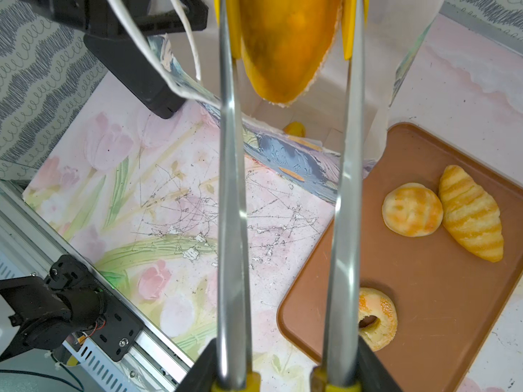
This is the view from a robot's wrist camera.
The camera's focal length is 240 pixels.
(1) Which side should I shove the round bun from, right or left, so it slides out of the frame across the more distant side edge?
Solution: right
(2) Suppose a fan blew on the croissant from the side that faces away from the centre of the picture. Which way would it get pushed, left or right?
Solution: left
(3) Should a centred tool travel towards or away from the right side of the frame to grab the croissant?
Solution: towards
